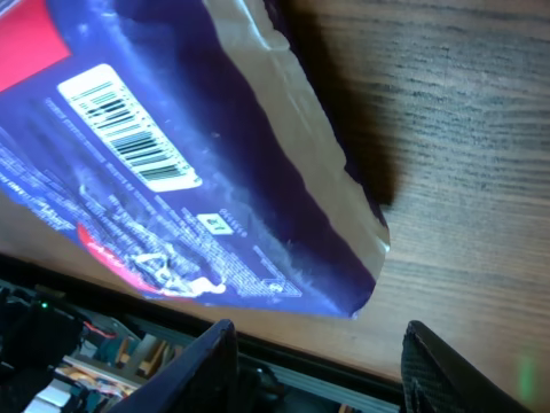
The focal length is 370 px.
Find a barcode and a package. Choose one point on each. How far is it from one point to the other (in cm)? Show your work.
Barcode: pixel (95, 92), depth ≈ 7.4 cm
Package: pixel (141, 122), depth ≈ 7.6 cm
Offset across the image ≈ 1.0 cm
Depth offset = 7.6 − 7.4 = 0.2 cm
Distance = √(offset across the image² + depth offset²) = √(1.0² + 0.2²) = 1.0 cm
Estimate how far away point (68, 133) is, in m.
0.085
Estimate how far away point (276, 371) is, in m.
0.360
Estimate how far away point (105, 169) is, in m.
0.090
